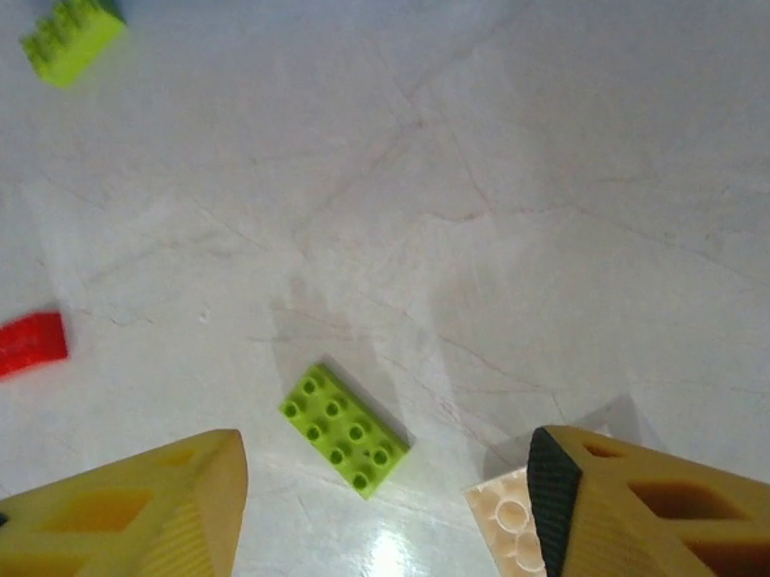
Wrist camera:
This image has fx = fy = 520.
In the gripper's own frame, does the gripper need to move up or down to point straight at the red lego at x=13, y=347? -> down
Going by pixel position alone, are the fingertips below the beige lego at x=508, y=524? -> No.
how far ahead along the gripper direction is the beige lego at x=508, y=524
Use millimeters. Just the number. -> 77
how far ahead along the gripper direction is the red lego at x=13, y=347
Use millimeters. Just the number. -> 195
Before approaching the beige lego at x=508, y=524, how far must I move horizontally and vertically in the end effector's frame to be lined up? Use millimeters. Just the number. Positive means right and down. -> [+52, +121]
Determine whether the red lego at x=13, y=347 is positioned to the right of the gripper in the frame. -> No.
